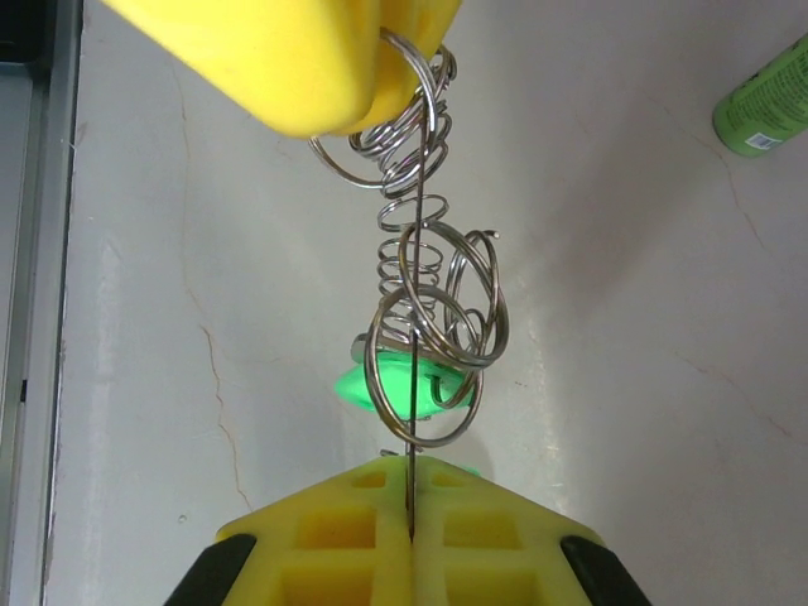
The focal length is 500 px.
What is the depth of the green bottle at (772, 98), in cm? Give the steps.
Actual span ≈ 4.7 cm
Edges: (754, 75), (799, 132)
Apparent span = √((799 - 754)² + (132 - 75)²) = 73 px
Depth = focal length · actual span / apparent span = 500 · 4.7 / 73 = 32.2 cm
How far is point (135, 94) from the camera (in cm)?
26.9
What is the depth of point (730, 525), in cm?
27.5
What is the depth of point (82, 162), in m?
0.253
